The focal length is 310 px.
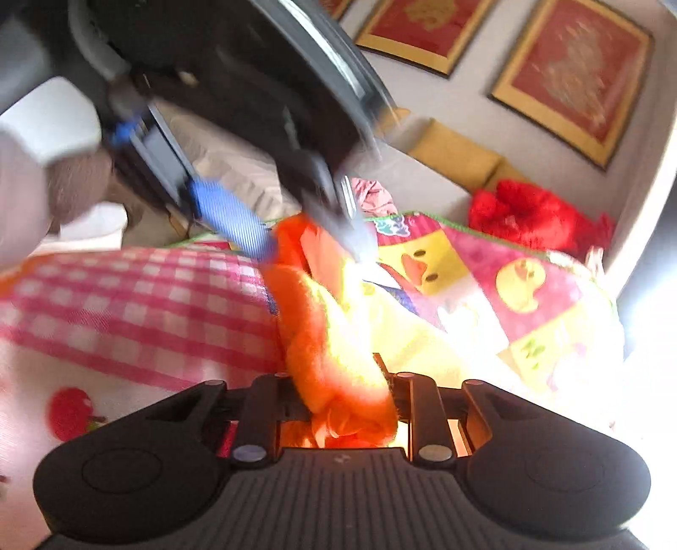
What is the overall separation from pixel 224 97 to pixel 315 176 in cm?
3.4

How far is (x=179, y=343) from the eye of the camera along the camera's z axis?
168 mm

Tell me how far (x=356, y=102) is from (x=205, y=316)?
176 mm

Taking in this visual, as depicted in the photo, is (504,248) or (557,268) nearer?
(557,268)

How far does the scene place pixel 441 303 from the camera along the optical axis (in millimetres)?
659

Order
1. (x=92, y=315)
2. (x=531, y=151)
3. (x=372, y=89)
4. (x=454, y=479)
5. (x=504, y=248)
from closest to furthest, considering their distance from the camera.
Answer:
(x=454, y=479), (x=372, y=89), (x=92, y=315), (x=504, y=248), (x=531, y=151)

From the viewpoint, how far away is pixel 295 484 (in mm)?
48

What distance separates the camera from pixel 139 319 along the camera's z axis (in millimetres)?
164

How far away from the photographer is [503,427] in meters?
0.062

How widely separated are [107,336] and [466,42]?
1.830m

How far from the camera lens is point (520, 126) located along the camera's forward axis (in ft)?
3.795

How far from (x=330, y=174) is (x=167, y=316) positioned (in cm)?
15.3

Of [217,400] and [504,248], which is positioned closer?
[217,400]

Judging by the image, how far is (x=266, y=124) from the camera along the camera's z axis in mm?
74

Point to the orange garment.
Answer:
(334, 339)

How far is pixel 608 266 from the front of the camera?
0.730 metres

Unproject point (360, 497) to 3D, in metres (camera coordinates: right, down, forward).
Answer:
(0.003, 0.036, 0.045)

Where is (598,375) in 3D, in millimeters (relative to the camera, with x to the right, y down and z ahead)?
(512, 180, 459)
